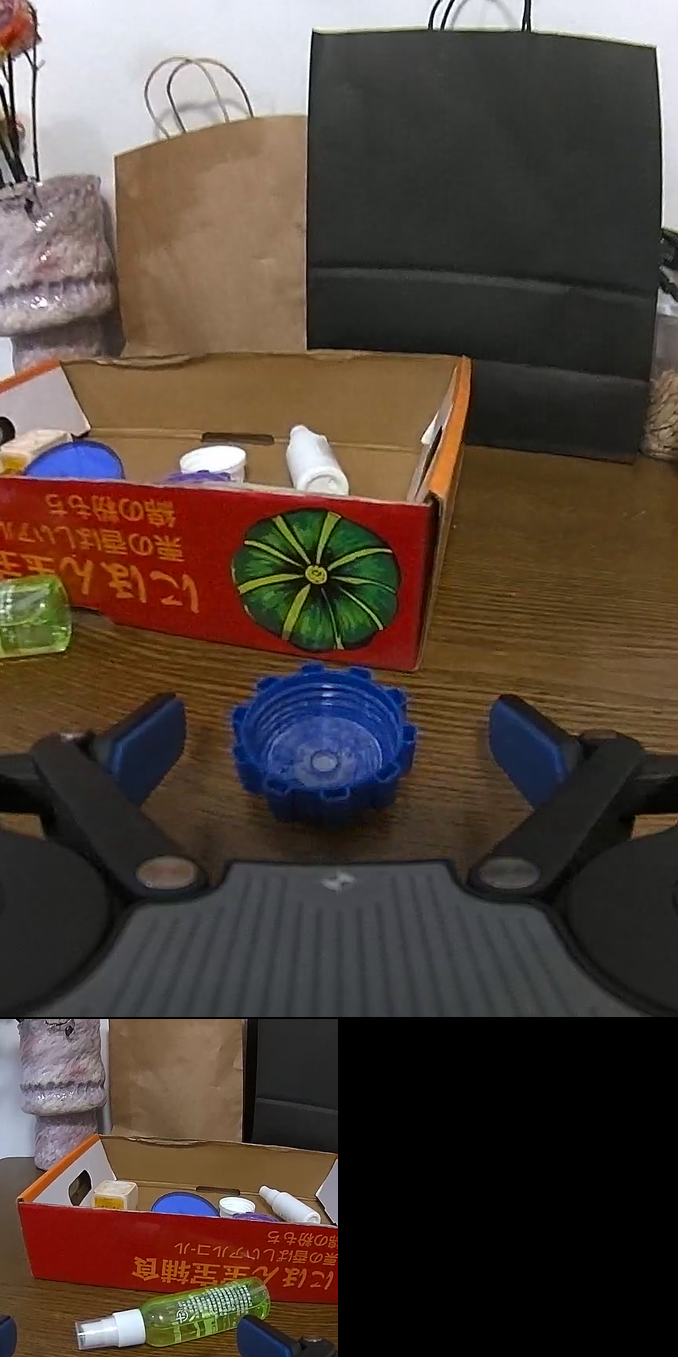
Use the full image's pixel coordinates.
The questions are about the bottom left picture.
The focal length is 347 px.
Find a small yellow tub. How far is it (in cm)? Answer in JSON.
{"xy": [114, 1195], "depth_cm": 35.4}
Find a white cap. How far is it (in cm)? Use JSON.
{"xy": [236, 1206], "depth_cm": 36.4}
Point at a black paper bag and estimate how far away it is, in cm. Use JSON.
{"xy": [332, 1058], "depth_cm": 36.7}
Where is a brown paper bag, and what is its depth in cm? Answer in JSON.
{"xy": [176, 1067], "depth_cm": 46.1}
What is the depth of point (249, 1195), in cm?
43.7
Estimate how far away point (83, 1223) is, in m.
0.243
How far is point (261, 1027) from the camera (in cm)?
37.3
